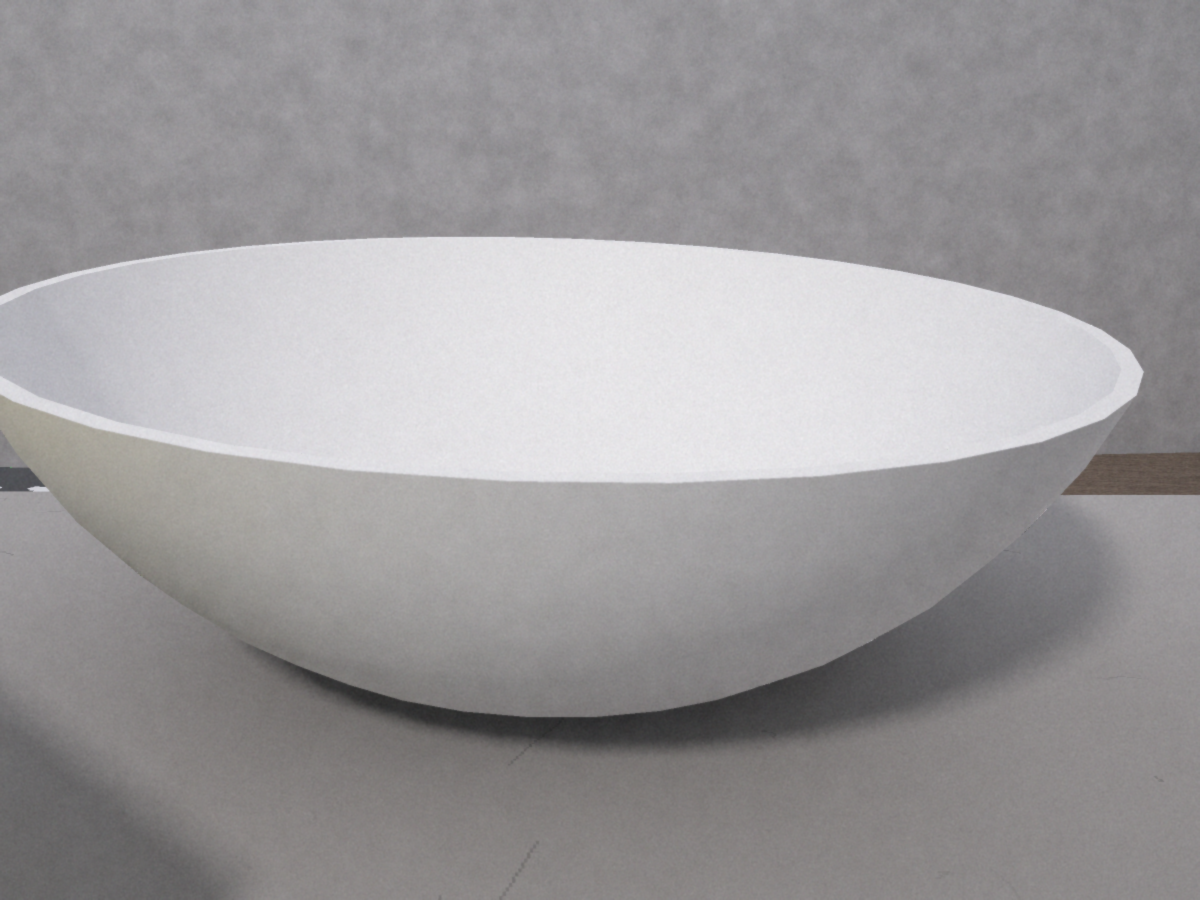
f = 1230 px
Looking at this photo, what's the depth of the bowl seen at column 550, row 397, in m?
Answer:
roughly 0.284 m
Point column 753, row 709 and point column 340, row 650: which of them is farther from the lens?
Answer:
point column 753, row 709
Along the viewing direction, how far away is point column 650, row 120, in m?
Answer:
roughly 2.502 m
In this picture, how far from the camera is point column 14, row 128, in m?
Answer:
roughly 2.301 m
